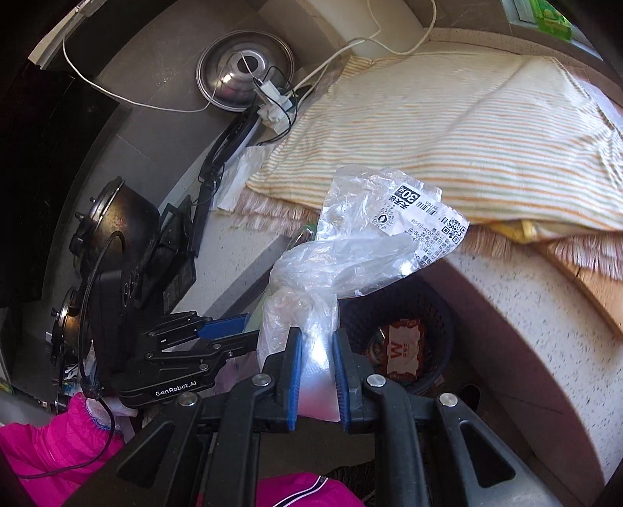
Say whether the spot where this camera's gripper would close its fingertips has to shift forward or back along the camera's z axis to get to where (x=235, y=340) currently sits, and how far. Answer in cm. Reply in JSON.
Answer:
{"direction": "forward", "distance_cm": 6.4}

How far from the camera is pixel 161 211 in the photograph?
2.290 ft

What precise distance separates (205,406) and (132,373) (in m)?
0.119

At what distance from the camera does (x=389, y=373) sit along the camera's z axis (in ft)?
1.759

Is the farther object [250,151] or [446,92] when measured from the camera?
[250,151]

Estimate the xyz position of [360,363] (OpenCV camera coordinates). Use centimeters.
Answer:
(1.8, 3.7, 8.8)

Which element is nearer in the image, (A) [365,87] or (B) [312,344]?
(B) [312,344]

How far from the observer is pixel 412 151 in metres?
0.227

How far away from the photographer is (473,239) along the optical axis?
0.169 m

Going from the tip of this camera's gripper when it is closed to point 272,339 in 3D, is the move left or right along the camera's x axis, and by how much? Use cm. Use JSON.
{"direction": "left", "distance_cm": 2.4}

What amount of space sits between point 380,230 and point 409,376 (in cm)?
50.7

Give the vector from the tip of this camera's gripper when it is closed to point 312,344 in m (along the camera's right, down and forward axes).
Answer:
(-0.002, -0.001, -0.018)

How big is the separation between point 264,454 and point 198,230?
1150 mm

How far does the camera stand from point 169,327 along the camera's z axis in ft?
0.673

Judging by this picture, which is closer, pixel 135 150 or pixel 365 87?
pixel 365 87

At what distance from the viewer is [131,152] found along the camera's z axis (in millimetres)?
534

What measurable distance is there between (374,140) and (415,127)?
58 millimetres

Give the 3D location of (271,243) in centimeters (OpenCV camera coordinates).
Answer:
(-5.6, -3.6, 31.7)

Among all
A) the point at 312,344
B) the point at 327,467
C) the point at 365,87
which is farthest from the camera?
the point at 327,467

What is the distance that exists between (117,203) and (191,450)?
554 mm

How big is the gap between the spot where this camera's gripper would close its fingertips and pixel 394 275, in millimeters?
57

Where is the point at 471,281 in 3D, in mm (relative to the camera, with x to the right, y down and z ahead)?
(126, 9, 161)

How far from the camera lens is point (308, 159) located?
12.84 inches

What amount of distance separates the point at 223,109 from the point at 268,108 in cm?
23.0

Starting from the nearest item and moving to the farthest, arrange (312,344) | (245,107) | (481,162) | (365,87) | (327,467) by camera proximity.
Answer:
(312,344) → (481,162) → (365,87) → (245,107) → (327,467)

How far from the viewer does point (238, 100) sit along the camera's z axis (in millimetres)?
566

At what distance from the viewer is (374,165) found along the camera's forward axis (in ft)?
0.820
